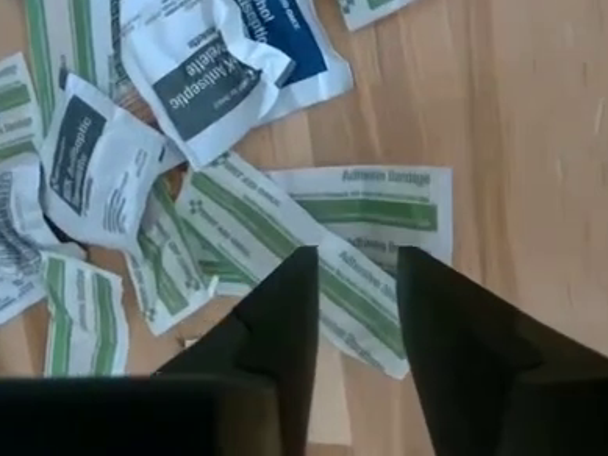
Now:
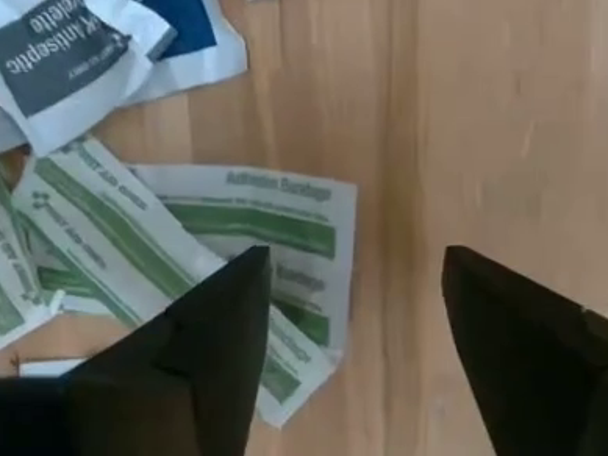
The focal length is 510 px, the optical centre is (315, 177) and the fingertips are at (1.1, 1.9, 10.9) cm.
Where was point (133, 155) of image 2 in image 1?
[266, 164]
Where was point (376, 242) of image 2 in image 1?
[472, 214]
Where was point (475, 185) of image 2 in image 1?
[556, 160]
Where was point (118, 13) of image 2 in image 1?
[251, 54]
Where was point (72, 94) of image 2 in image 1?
[218, 120]
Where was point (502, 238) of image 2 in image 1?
[585, 205]
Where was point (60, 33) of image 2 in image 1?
[207, 74]
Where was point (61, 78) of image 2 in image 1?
[209, 109]
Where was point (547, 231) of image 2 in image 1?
out of view
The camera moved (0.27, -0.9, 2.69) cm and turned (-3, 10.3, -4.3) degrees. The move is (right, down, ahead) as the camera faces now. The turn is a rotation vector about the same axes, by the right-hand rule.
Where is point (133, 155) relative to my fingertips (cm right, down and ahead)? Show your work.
Same point in image 1: (266, 164)
Lens distortion: small
Without the rotation = (266, 164) rotated by (3, -10.3, 4.3) degrees = (173, 129)
Parallax in x = 173 - 133 = 40 px
Pixels from centre = 173 - 315 = -142 px
Depth = (focal length * move right - pixels from centre * move ahead) / parallax = (510 * 0.27 - (-142) * 2.69) / 40 = (137.7 - (-381.98)) / 40 = 519.68 / 40 = 13.0 cm
Right of the camera = (x - centre x) * depth / focal length = (133 - 315) * 13.0 / 510 = -4.6 cm
Down from the camera = (y - centre y) * depth / focal length = (155 - 177) * 13.0 / 510 = -0.6 cm
From the fingertips = (right, down, depth) - fingertips = (-4.6, -0.6, 13.0) - (1.1, 1.9, 10.9) = (-5.7, -2.5, 2.1) cm
Is that point where the fingertips would close? no
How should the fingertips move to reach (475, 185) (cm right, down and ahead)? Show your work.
Same point in image 1: (556, 160)
Lens distortion: small
Without the rotation = (556, 160) rotated by (3, -10.3, 4.3) degrees = (454, 149)
Parallax in y = 149 - 185 = -36 px
Pixels from centre = 149 - 177 = -28 px
Depth = (focal length * move down - pixels from centre * move ahead) / parallax = (510 * (-0.9) - (-28) * 2.69) / (-36) = (-459 - (-75.32)) / (-36) = -383.68 / (-36) = 10.7 cm
Right of the camera = (x - centre x) * depth / focal length = (475 - 315) * 10.7 / 510 = 3.4 cm
Down from the camera = (y - centre y) * depth / focal length = (185 - 177) * 10.7 / 510 = 0.2 cm
From the fingertips = (right, down, depth) - fingertips = (3.4, 0.2, 10.7) - (1.1, 1.9, 10.9) = (2.3, -1.7, -0.2) cm
Is that point where the fingertips would close? maybe
